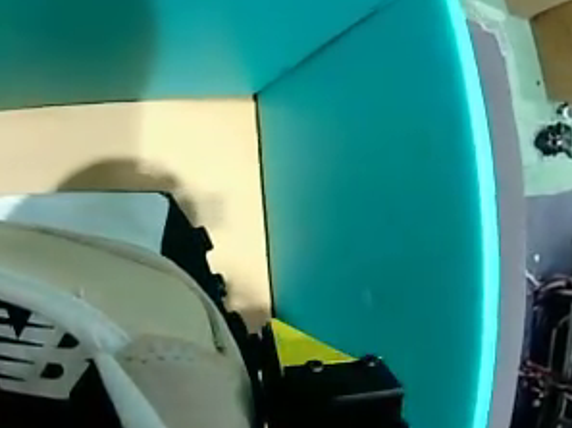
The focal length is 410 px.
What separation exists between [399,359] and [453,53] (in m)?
0.098

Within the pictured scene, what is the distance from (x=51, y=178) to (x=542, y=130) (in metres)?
2.159

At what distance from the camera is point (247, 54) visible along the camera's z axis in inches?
5.83

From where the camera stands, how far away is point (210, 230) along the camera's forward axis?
0.202 m

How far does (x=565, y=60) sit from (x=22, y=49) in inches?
90.76

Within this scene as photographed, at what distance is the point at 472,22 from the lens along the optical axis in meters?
0.325

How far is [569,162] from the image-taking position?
1906mm

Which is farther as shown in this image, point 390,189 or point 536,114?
point 536,114

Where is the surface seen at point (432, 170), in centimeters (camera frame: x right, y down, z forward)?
(4.2, -1.2, 11.1)

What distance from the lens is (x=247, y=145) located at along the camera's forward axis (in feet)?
0.689

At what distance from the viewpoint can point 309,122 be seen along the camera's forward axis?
0.550 feet

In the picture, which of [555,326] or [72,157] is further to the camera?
[555,326]

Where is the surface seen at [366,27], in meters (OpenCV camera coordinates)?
(0.028, -0.061, 0.125)

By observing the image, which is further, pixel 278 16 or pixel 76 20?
pixel 278 16

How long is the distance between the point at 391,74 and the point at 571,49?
2.209 m

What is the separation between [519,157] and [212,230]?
308mm

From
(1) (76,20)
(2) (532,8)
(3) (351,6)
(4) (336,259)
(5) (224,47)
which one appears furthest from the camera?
(2) (532,8)

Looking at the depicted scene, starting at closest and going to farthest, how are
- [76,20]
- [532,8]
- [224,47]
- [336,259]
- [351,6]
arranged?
[76,20] → [351,6] → [224,47] → [336,259] → [532,8]

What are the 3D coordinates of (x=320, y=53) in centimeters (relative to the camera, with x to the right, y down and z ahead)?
(1.5, -6.3, 15.2)

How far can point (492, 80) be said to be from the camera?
0.331 m

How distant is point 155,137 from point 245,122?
0.160 ft

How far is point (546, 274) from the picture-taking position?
1.769 m

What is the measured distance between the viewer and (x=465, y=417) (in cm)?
10.4
